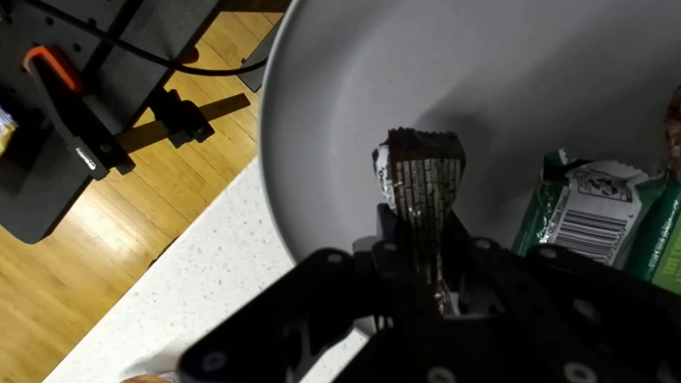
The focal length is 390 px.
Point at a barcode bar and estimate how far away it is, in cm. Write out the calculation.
Location: (589, 234)
Edges: (563, 220), (618, 243)
Apparent span = √((618 - 563)² + (243 - 220)²) = 60 px
True span ≈ 2.6 cm
Depth = focal length · true span / apparent span = 390 · 2.6 / 60 = 16.9 cm
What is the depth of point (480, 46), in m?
0.17
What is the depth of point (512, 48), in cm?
17.0
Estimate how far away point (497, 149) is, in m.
0.19
